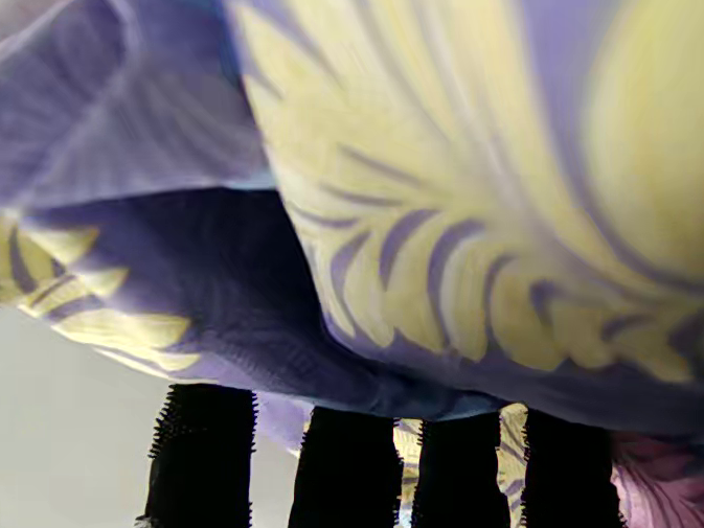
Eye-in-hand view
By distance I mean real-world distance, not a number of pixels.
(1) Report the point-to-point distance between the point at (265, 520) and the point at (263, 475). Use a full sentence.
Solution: The distance separating the point at (265, 520) and the point at (263, 475) is roughly 4.9 centimeters.
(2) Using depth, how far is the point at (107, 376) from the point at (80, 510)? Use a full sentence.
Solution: The actual distance between the point at (107, 376) and the point at (80, 510) is close to 14.1 centimeters.
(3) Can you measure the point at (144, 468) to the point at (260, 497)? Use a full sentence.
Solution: The direct distance between the point at (144, 468) and the point at (260, 497) works out to 12.8 centimeters.
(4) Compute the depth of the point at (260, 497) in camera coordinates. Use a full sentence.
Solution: In camera coordinates, the point at (260, 497) has a depth of 66.3 centimeters.
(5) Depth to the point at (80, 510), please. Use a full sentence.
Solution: In camera coordinates, the point at (80, 510) has a depth of 63.5 centimeters.
